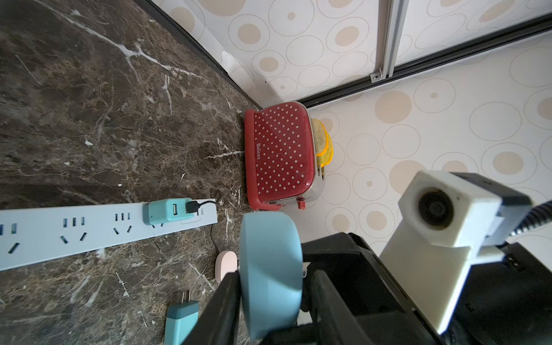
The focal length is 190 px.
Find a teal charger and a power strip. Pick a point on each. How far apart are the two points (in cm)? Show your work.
Teal charger: at (167, 210), depth ≈ 22.6 cm
Power strip: at (47, 234), depth ≈ 16.8 cm
Gap in the image plane ≈ 7.4 cm
Depth gap = 22.6 - 16.8 = 5.8 cm
Total distance = √(gap in the image plane² + depth gap²) = √(7.4² + 5.8²) = 9.4 cm
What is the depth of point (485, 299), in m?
0.140
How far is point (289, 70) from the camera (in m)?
0.611
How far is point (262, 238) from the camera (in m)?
0.081
